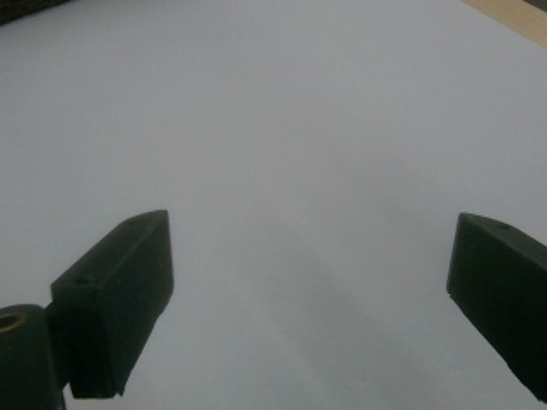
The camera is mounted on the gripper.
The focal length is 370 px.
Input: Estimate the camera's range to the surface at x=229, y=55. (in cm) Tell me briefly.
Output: Somewhere near 32.0cm.
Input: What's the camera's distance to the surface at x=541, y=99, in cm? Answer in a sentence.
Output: Its depth is about 29.7cm.
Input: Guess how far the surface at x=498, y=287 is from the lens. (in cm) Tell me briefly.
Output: 7.9cm.
